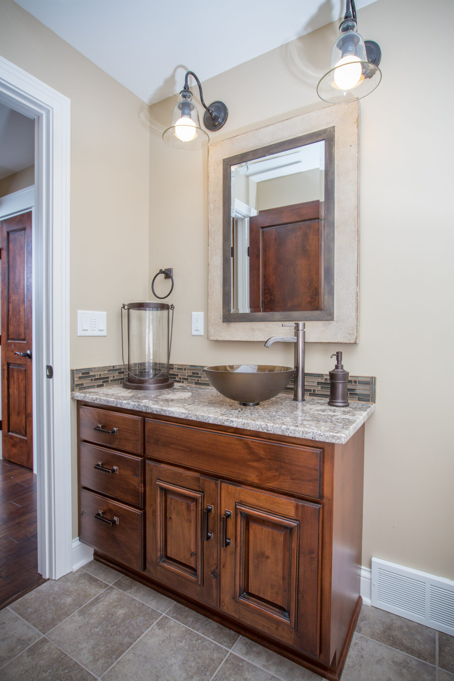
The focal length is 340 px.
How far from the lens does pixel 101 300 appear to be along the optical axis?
1.79 meters

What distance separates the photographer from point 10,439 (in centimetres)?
291

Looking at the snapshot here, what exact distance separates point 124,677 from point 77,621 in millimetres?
327

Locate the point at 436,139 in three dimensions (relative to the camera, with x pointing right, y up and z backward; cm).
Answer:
(79, 75, -128)

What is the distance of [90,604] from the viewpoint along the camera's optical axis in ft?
4.54

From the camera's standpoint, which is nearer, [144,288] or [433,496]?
[433,496]

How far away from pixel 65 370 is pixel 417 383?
4.94 ft

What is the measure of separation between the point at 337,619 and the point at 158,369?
4.30 ft

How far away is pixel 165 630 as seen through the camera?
4.16ft

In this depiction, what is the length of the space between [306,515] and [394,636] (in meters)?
0.71

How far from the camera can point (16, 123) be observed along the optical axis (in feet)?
7.21

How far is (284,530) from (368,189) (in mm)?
1336

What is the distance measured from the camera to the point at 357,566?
1.37m

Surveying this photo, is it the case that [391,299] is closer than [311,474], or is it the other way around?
[311,474]

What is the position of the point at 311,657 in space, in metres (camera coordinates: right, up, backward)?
(0.27, -1.03, -1.11)

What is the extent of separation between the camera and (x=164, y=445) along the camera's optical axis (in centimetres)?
133

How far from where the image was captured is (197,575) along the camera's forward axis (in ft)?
4.11

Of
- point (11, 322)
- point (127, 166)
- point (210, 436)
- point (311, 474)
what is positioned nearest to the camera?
point (311, 474)

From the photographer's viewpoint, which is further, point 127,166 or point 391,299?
point 127,166

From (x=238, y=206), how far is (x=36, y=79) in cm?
102

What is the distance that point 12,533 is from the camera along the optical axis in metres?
1.90

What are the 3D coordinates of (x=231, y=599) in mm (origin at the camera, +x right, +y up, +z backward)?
(17, -893, -1172)

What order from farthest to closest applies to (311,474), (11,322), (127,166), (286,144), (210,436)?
(11,322) → (127,166) → (286,144) → (210,436) → (311,474)
